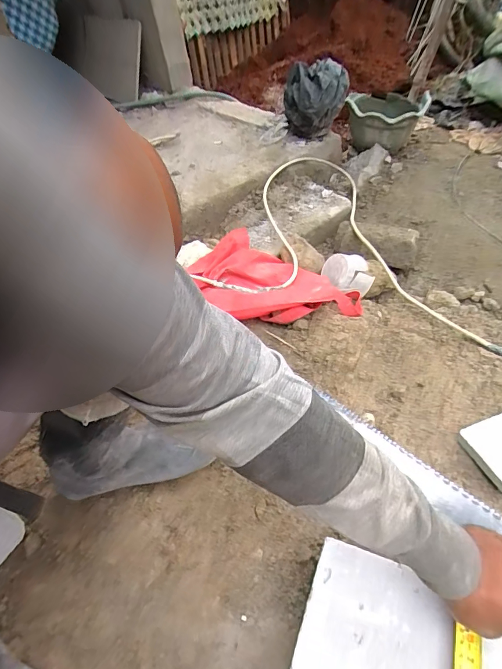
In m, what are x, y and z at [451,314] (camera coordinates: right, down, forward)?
(0.427, -0.043, 0.837)

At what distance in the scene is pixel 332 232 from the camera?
3.438ft

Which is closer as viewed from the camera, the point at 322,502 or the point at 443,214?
the point at 322,502

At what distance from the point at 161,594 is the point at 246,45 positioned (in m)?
2.510

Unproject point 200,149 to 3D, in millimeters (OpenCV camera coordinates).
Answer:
(-179, -660, 1403)

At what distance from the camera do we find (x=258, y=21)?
2161 mm

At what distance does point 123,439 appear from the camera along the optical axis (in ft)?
1.774

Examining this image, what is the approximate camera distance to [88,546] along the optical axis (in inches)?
20.23

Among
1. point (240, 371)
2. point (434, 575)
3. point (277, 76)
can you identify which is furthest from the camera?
point (277, 76)

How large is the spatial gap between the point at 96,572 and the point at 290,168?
1.080 meters

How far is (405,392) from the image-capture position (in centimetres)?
70.7

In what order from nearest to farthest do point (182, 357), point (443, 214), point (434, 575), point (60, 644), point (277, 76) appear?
point (182, 357)
point (434, 575)
point (60, 644)
point (443, 214)
point (277, 76)

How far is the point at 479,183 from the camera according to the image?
3.569 ft

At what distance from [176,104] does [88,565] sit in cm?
164.3

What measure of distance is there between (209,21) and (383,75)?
913 mm

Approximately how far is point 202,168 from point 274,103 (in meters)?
0.659

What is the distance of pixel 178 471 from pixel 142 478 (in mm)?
50

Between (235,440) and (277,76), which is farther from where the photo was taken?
(277,76)

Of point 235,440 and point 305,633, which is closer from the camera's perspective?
point 235,440

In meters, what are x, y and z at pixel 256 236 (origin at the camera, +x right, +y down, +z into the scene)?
(0.015, -0.264, 1.061)

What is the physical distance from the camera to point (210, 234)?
1.090 metres

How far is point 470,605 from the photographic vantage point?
0.325 metres

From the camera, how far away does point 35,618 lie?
473mm
